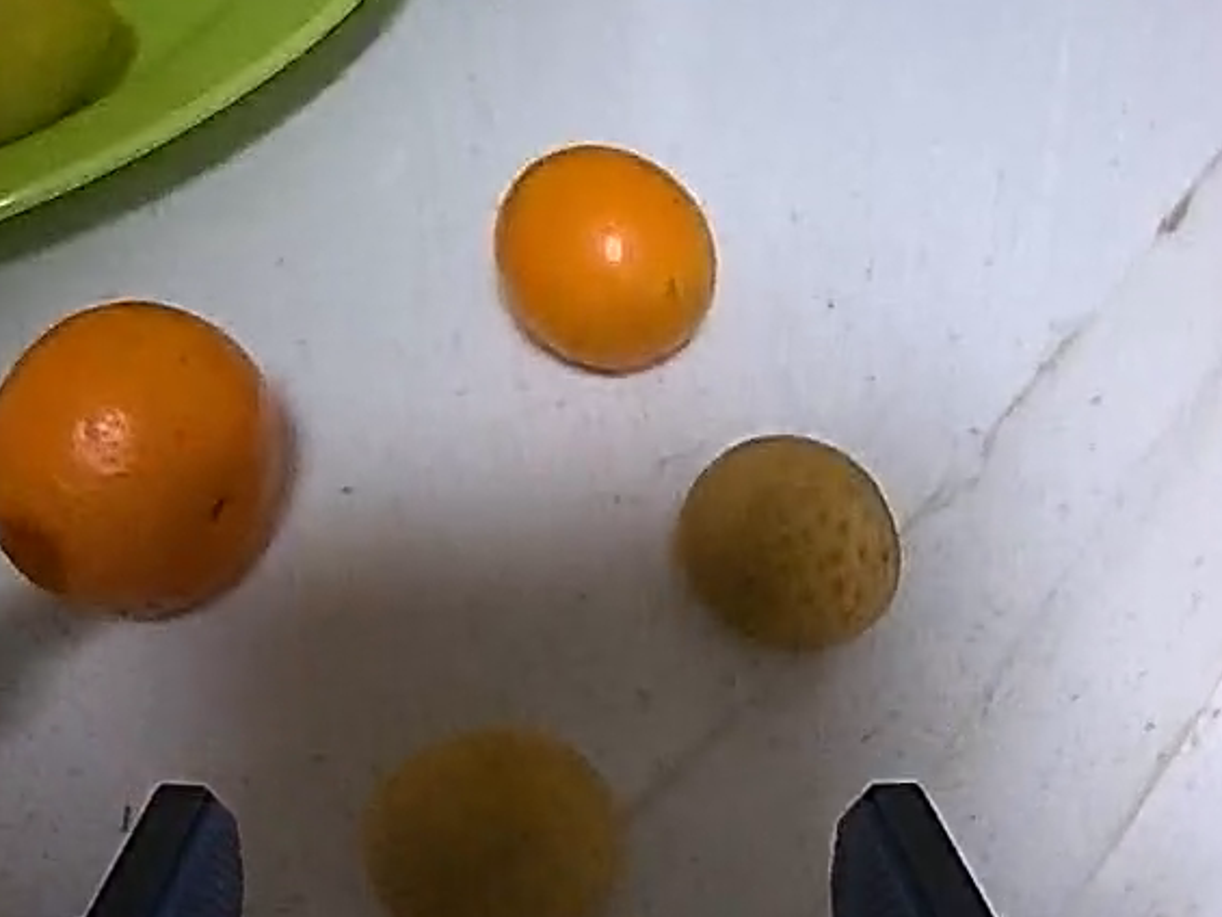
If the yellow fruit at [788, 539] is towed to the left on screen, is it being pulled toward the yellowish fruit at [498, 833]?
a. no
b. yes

b

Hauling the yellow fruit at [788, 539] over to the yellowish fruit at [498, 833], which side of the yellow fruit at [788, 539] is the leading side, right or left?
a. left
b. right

a

